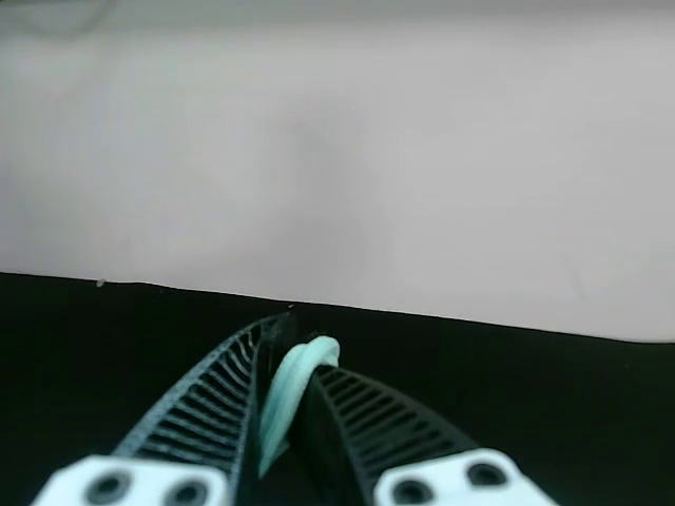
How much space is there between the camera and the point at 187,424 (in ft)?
0.30

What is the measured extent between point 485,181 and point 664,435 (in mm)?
158

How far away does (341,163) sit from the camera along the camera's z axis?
30.0 centimetres

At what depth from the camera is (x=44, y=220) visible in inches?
13.57

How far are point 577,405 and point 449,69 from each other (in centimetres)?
19.5

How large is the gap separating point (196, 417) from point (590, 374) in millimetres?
222

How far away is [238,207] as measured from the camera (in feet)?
1.03

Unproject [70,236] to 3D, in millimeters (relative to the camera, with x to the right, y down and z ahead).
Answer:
(-185, -8, 338)

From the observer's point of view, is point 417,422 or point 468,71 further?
point 468,71

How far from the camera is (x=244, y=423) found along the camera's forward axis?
3.65 inches

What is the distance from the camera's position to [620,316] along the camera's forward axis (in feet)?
0.85

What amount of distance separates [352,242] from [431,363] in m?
0.09

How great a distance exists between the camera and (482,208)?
0.29m

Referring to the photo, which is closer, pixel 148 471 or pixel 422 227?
pixel 148 471

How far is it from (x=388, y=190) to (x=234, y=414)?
220 mm

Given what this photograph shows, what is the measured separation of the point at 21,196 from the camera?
1.157 ft

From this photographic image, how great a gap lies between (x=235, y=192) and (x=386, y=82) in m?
0.12

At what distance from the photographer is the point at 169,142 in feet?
1.06

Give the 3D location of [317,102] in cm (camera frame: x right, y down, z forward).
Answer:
(-1.0, -9.1, 29.9)

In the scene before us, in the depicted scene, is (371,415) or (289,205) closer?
(371,415)

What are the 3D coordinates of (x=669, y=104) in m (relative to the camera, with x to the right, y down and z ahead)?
(0.182, -0.078, 0.259)
